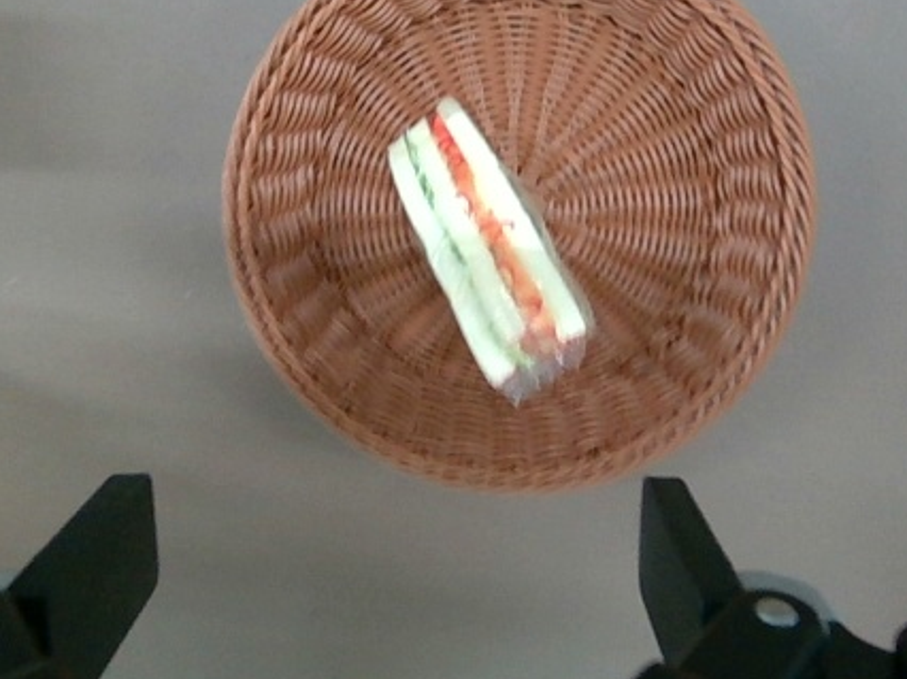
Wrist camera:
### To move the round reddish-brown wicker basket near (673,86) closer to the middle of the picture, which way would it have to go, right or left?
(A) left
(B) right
A

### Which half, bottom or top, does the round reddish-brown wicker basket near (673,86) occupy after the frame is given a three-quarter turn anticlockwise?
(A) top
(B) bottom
B

